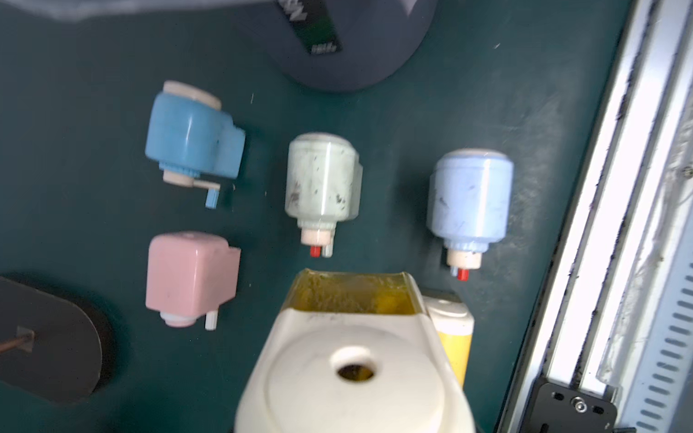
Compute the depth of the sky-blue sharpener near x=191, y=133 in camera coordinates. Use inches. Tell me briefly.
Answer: The range from the camera to the sky-blue sharpener near x=191, y=133 is 10.7in.
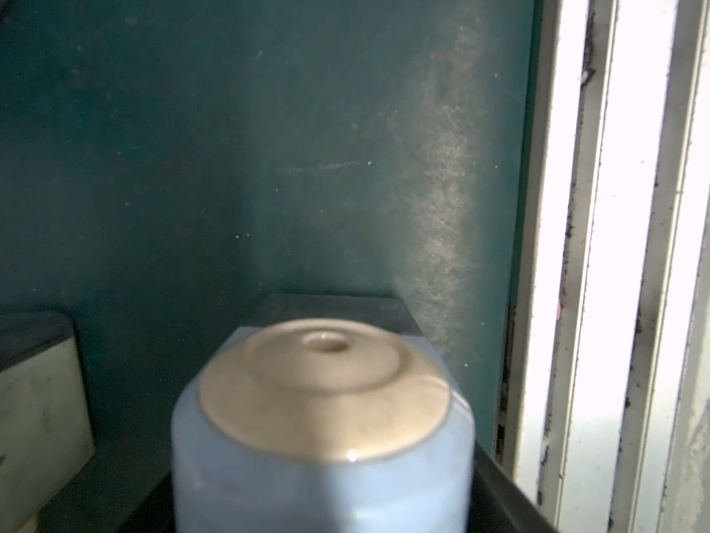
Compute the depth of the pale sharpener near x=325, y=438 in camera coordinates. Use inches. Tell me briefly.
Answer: The range from the camera to the pale sharpener near x=325, y=438 is 2.3in.
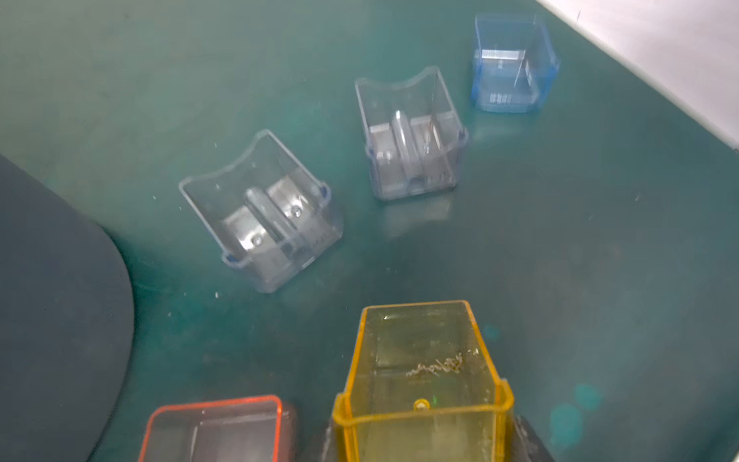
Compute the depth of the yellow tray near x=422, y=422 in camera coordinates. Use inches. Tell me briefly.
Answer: The range from the camera to the yellow tray near x=422, y=422 is 3.2in.
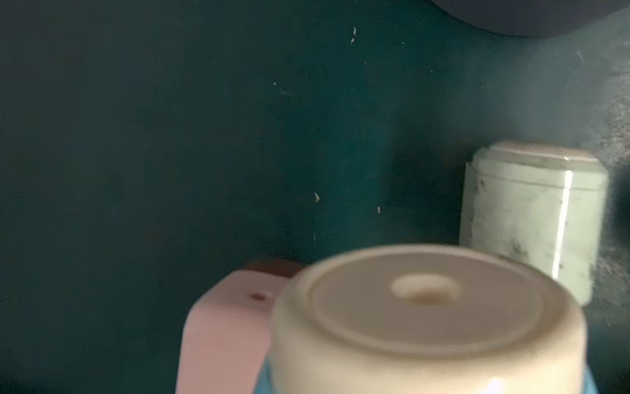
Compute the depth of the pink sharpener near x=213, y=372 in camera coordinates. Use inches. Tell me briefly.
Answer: The range from the camera to the pink sharpener near x=213, y=372 is 8.0in.
